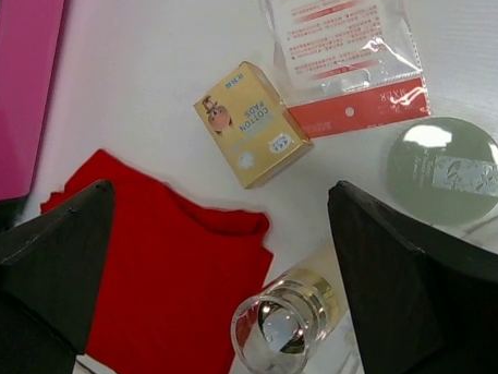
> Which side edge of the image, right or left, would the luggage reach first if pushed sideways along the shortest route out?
left
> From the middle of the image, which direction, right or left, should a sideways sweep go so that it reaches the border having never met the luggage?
right
